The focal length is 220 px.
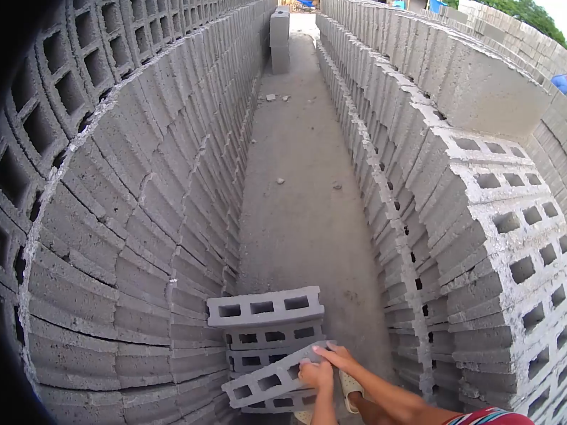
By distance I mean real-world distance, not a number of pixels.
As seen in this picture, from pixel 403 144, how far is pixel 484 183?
25.1cm

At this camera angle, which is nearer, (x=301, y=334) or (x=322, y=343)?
(x=322, y=343)

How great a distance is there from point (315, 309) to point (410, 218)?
0.45m

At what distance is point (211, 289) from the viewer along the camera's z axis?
83.8 centimetres

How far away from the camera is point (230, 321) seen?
2.178ft

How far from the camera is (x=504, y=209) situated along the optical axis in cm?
24.9

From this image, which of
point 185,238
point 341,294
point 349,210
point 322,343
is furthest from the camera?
point 349,210

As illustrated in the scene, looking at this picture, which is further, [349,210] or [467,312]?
[349,210]

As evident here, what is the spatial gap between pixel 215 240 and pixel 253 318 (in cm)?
39.7

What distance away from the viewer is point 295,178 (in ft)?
5.06

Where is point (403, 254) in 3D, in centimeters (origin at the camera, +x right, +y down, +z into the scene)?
(40.5, 14.4, 65.1)

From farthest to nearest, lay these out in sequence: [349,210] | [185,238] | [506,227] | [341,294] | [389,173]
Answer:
[349,210]
[341,294]
[389,173]
[185,238]
[506,227]

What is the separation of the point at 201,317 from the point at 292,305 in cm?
31.9

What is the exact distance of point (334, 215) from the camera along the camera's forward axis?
1.29m

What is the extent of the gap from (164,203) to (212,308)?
0.39 meters

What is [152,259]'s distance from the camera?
18.03 inches

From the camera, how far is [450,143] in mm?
326

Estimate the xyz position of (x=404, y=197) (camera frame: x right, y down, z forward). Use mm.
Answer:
(419, -54, 674)

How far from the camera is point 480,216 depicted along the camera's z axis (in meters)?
0.26

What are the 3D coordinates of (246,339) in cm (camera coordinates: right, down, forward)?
(-17.8, 53.9, 81.3)

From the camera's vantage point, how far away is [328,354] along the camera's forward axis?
0.45 m

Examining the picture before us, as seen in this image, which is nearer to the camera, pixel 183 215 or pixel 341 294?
pixel 183 215

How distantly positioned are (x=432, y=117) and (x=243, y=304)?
0.78 m
